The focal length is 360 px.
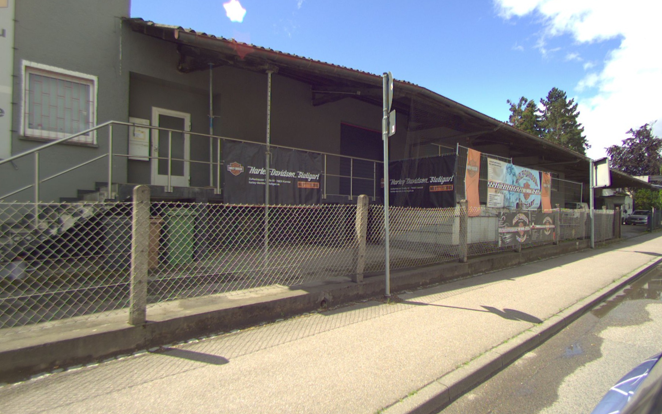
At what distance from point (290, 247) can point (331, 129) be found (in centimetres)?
424

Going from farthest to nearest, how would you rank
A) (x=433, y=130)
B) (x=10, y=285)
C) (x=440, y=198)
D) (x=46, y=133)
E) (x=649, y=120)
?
(x=649, y=120), (x=433, y=130), (x=440, y=198), (x=46, y=133), (x=10, y=285)

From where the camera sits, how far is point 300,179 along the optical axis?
9.11 m

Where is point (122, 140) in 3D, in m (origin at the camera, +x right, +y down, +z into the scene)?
(-4.56, -1.40, 7.96)

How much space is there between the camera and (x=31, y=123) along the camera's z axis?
7.13m

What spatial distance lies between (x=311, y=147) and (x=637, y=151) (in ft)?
259

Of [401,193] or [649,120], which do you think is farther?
[649,120]

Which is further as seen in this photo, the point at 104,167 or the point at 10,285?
the point at 104,167

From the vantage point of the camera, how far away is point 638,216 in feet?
112

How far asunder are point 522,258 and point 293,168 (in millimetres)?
6261

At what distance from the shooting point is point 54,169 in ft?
23.6

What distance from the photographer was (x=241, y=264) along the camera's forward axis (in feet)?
23.5

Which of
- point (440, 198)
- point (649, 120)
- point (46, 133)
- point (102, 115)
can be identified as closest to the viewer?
point (46, 133)

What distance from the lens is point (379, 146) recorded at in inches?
558

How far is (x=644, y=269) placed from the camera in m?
9.24

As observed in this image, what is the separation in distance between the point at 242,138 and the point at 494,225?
7.63 metres

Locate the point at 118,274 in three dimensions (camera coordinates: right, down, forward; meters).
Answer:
(-3.50, 1.07, 5.99)

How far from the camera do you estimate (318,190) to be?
11629mm

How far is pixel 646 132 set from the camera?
2518 inches

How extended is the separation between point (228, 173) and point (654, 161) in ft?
257

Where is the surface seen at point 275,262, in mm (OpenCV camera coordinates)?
(-1140, 1107, 7541)

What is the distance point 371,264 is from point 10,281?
5.92 metres

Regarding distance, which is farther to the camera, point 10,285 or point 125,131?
point 125,131
